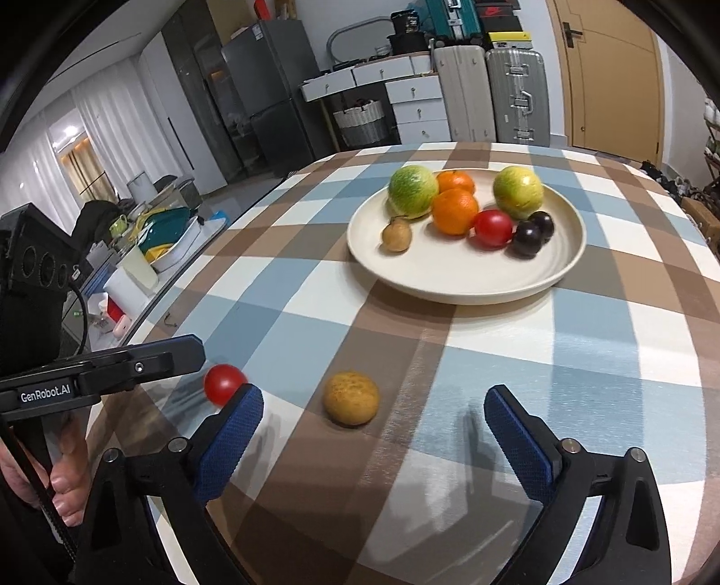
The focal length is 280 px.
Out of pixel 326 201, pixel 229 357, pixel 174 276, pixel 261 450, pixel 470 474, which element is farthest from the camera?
pixel 174 276

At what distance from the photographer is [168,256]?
2.126 feet

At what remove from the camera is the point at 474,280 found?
0.190m

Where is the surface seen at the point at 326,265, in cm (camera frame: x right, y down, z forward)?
(-4.3, -4.2, 25.1)

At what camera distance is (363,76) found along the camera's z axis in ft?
5.176

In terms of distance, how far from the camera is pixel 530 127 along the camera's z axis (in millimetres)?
1386

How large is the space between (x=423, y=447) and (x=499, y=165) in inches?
14.96

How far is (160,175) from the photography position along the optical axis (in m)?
2.556

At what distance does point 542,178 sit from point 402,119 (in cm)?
200.9

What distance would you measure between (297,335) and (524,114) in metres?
2.100

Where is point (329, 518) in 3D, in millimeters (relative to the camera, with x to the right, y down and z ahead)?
(-22, 104, 109)

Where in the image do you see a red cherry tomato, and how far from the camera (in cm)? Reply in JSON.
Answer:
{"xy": [492, 228], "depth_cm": 19.3}

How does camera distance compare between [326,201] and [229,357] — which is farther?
[326,201]

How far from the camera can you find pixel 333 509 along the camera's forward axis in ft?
0.370

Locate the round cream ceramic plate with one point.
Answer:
[467,287]

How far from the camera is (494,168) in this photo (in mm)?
328

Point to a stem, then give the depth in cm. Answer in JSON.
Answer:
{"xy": [398, 219], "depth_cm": 22.5}

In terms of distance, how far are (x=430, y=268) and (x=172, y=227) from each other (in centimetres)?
87.0

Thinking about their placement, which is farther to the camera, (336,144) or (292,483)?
(336,144)

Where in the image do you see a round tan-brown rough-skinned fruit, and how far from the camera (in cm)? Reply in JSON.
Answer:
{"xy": [351, 398], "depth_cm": 13.3}

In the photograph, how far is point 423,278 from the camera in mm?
204
